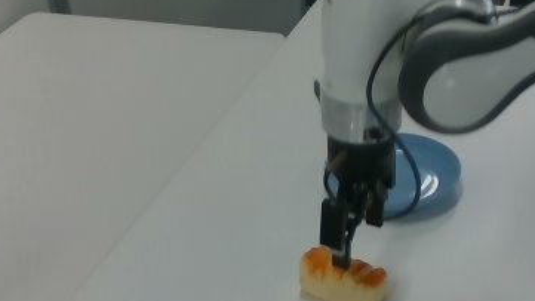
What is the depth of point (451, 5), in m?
0.860
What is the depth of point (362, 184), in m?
1.009
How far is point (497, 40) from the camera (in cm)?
79.2
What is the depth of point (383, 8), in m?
0.860
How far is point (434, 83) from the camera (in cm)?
80.7
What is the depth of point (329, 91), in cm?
93.3
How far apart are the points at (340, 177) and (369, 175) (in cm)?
3.3
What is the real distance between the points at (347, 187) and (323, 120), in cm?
8.0
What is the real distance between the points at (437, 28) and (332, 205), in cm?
23.4
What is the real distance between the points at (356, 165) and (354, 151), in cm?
1.7
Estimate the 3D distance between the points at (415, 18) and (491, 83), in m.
0.124
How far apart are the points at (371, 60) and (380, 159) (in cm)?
12.5
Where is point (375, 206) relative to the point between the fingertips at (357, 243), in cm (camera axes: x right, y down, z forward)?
2.3, -4.5, 1.0
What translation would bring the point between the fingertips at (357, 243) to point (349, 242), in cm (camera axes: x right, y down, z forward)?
-1.7, -0.2, -6.7
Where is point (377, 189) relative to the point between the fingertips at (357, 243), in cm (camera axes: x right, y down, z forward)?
1.8, -6.3, -4.5
